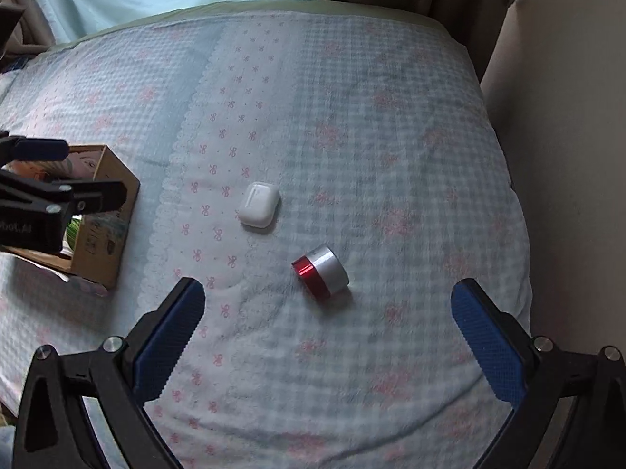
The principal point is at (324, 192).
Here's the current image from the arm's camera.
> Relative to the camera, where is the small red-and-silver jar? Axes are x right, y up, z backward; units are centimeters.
[-0.3, -7.2, -28.6]
